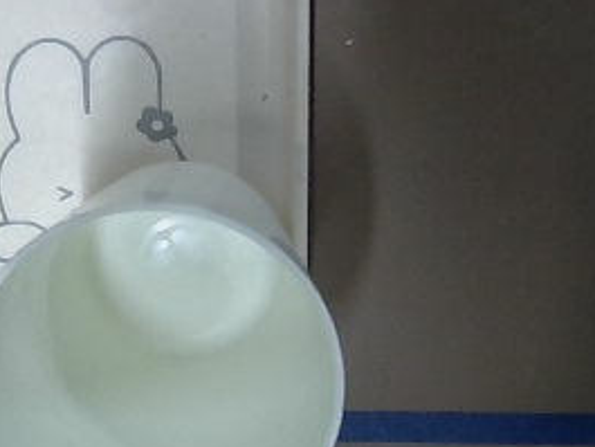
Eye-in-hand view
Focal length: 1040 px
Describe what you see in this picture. A white cup, seen from above its open end, is in front of a pale surface with a grey line drawing of a rabbit, next to a dark brown surface with a blue strip along its lower edge.
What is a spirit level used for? A spirit level is used to check whether a surface is perfectly horizontal or vertical.
Estimate, in the real 3D scene, the distance from the white cup seen at (x=153, y=391) to the spot at (x=99, y=196). 5.8 centimetres
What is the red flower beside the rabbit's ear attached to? The flower is grey, not red.
Less than 20 centimetres from the camera: is that where the spot at (x=97, y=1) is? Reply YES or NO. NO
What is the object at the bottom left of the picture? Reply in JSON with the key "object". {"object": "white cup"}
From the camera's point of view, is the white cup seen at (x=153, y=391) more than 10 centimetres away? Reply YES or NO. YES
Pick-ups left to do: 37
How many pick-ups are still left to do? There are 37 pick-ups left to do.
